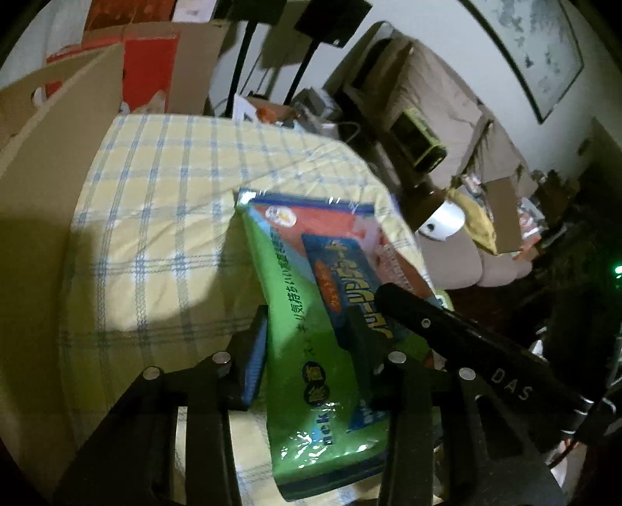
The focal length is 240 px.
[request] Order pixel [208, 167] and pixel [292, 126] by distance to the camera: which is closest?
[reply] pixel [208, 167]
[request] Is pixel [275, 252] nearer than 32 cm to the camera or not?
[reply] yep
[request] please estimate depth for pixel [262, 443]
(in centimeters)
[reply] 10.4
[request] Relative to the camera, is pixel [200, 419] nearer than pixel [329, 398]?
[reply] yep
[request] Estimate depth: pixel [440, 78]. (in centimeters)
[reply] 61.9
[request] What distance is there between pixel [262, 443] and pixel [329, 398] (centimeters)?
[reply] 6.1
